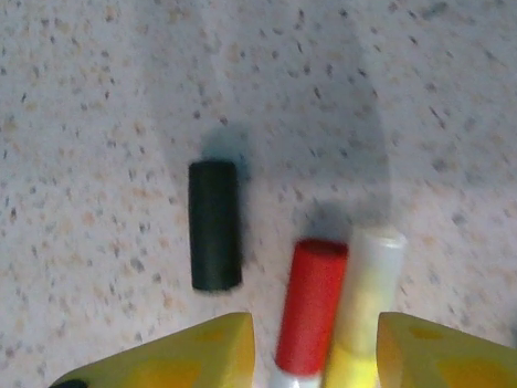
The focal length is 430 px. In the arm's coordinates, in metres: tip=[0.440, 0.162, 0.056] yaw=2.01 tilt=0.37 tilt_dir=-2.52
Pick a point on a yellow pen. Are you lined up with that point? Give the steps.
Yellow pen: pixel (377, 249)
Spot straight below the gripper: (321, 287)
Offset right in the image ≈ 0.016 m
Offset up in the image ≈ 0.010 m
Image right, in the arm's axes = (cos(yaw), sin(yaw)) = (cos(2.01), sin(2.01)) = (-0.425, 0.905)
Image up, in the arm's axes = (-sin(yaw), cos(yaw)) = (-0.905, -0.425)
Move = offset right × image right + offset up × image up = 0.016 × (-0.425, 0.905) + 0.010 × (-0.905, -0.425) = (-0.016, 0.010) m
New position = tip + move = (0.440, 0.162) + (-0.016, 0.010) = (0.424, 0.172) m
Distance to move = √((-0.016)² + 0.010²) = 0.019 m
Lined up (within 0.02 m)? 0.019 < 0.02, so yes
